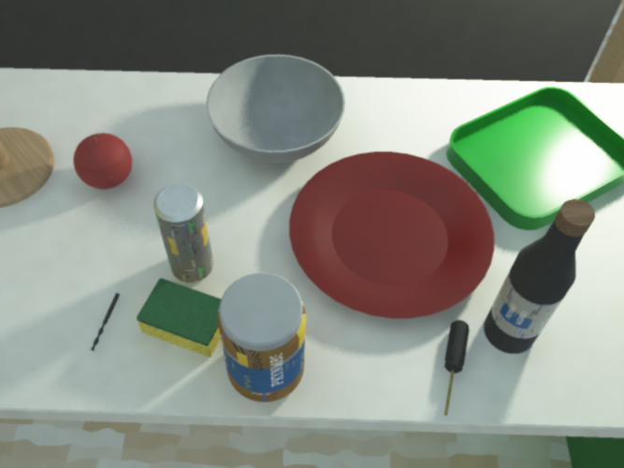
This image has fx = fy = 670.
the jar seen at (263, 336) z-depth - 621mm
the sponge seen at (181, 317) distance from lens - 747mm
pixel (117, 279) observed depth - 815mm
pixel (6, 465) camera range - 1379mm
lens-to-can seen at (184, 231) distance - 723mm
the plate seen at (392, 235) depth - 858mm
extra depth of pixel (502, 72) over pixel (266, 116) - 460mm
